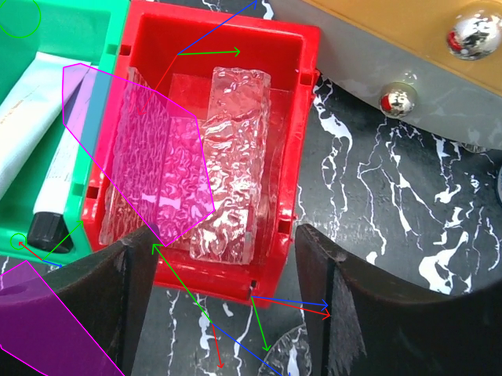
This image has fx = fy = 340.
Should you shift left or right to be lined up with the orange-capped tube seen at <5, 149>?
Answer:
left
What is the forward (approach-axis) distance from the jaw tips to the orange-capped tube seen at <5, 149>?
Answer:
Close to 0.091 metres.
